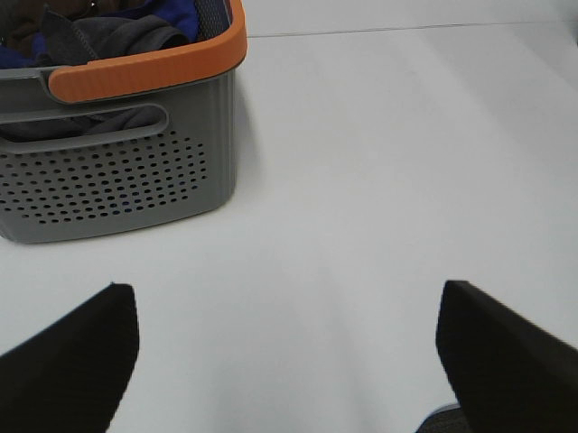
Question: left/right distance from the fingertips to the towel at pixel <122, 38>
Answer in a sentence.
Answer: The lateral move that lines the hand up with the towel at pixel <122, 38> is 16.4 cm left.

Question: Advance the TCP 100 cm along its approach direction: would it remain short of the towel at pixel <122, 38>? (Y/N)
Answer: N

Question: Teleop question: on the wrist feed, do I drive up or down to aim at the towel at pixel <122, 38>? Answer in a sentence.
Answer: In my own camera frame, to point at the towel at pixel <122, 38> I have to go up.

